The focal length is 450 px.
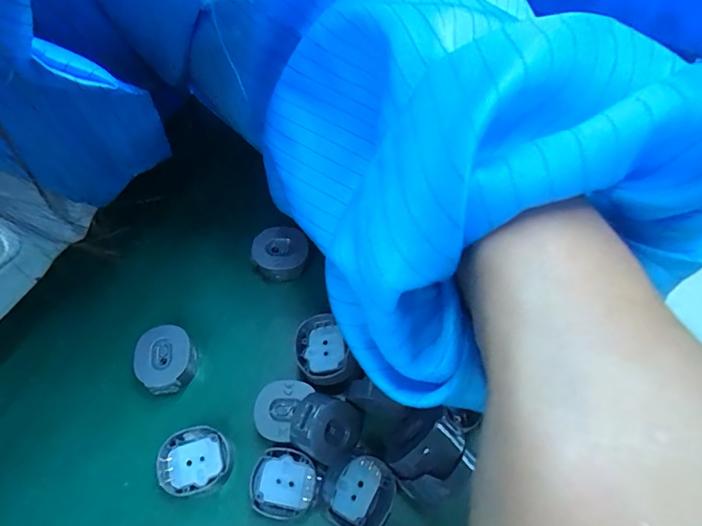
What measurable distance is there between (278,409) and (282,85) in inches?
5.04

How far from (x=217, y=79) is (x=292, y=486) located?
0.16 meters

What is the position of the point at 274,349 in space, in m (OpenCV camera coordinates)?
(-0.038, 0.042, 0.219)

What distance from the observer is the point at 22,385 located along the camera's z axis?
0.21 meters

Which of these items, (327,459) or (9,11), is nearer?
(9,11)

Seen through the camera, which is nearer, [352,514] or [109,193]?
[352,514]

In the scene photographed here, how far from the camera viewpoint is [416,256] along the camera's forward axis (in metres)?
0.08

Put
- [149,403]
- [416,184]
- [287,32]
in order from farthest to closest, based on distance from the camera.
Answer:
[149,403]
[287,32]
[416,184]

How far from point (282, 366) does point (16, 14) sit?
0.16m

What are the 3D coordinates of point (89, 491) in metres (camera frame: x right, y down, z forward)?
(-0.112, 0.098, 0.188)

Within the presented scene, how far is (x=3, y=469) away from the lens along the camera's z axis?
19.5 centimetres

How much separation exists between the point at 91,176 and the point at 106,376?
0.09m

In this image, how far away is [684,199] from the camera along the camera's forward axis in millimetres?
86

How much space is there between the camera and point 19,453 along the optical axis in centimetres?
19.8

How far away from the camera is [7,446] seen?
199 mm

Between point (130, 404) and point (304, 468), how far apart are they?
0.285 ft

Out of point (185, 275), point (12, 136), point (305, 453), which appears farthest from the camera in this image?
point (185, 275)

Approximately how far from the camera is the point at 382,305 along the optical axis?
88 millimetres

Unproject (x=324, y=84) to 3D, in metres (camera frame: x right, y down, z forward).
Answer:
(-0.008, -0.057, 0.143)

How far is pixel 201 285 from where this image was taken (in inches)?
9.06

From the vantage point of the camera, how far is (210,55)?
15.9 cm

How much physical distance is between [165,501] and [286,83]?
172 millimetres
